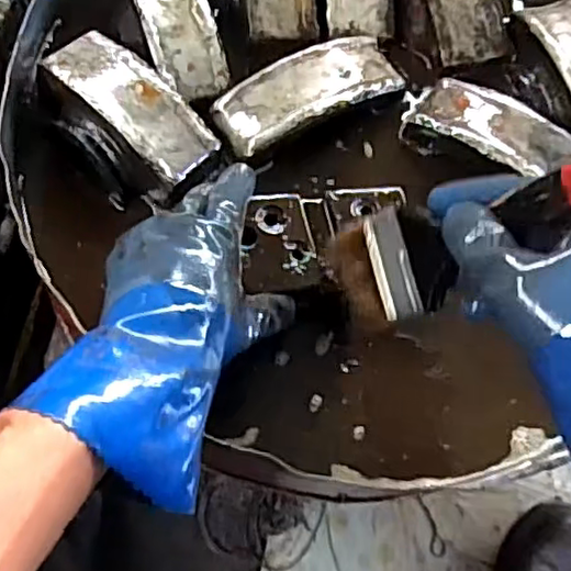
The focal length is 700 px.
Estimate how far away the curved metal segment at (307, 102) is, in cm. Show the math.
Endpoints: (219, 129), (385, 55)
True span: about 14.8 cm
Apparent span = sqrt((385 - 219)^2 + (129 - 55)^2) = 182 px
Distance = focal length * true span / apparent span = 700 * 14.8 / 182 = 56.9 cm
